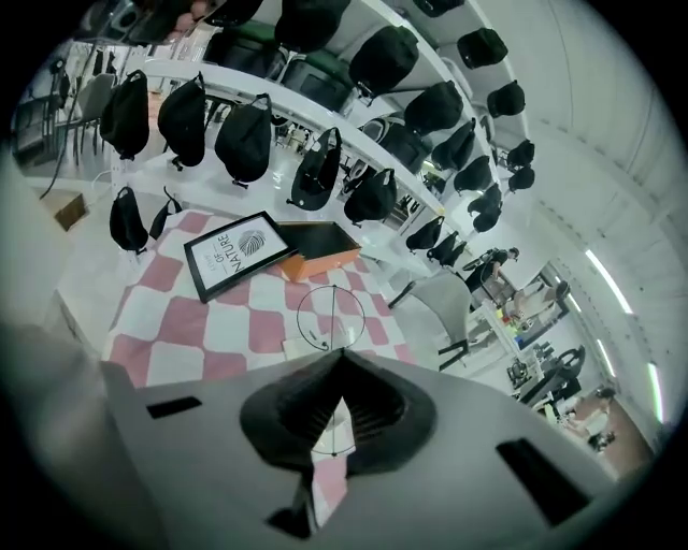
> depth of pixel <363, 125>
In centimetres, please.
The camera is 64 centimetres from pixel <363, 125>.
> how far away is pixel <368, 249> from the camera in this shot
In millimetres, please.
Its depth is about 877 millimetres.
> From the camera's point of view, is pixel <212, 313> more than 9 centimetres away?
yes
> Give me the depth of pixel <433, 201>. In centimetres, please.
Looks like 73 centimetres.
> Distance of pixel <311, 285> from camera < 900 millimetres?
yes
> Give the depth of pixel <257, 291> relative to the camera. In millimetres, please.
Roughly 308 millimetres.
